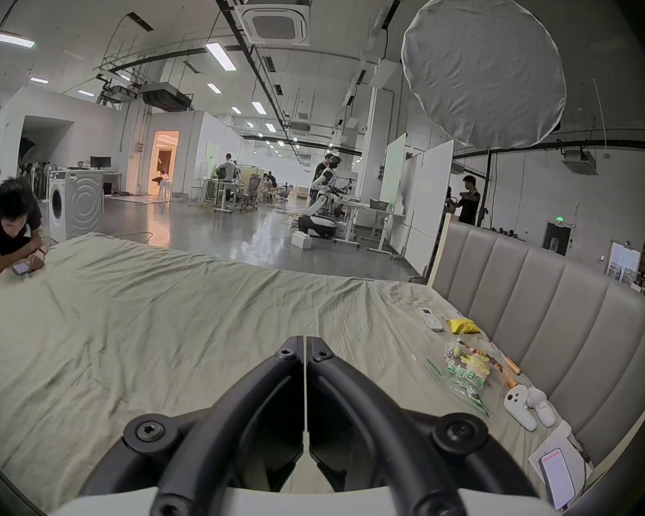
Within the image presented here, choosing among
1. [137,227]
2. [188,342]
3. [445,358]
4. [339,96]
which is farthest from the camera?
[339,96]

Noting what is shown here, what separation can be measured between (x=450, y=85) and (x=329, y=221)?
3325mm

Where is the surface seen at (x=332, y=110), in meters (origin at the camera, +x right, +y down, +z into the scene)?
(0.419, -5.101, 6.661)

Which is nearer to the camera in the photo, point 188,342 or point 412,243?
point 188,342

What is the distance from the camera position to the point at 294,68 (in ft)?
17.03

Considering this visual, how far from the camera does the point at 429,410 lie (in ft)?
1.19

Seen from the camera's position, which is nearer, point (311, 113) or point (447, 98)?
point (447, 98)

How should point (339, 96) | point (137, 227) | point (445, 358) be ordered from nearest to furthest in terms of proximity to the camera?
point (445, 358) → point (137, 227) → point (339, 96)

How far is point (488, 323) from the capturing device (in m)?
0.64

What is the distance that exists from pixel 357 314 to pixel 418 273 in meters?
2.42

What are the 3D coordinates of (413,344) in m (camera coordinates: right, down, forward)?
(0.264, 0.252, 0.587)

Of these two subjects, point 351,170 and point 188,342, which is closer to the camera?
point 188,342

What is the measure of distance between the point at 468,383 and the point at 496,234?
571 mm

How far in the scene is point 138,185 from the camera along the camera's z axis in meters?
5.40

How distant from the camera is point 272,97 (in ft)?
20.49

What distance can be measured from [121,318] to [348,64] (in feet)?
23.76

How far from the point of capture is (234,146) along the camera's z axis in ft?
21.56

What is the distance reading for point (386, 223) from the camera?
161.17 inches

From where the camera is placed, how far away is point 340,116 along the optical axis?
6.72 m

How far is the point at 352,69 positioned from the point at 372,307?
7.00 meters

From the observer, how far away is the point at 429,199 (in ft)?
9.01

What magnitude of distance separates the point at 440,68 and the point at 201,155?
723.6 cm

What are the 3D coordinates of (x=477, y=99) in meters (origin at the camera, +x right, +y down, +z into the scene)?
(0.757, -0.725, 0.715)
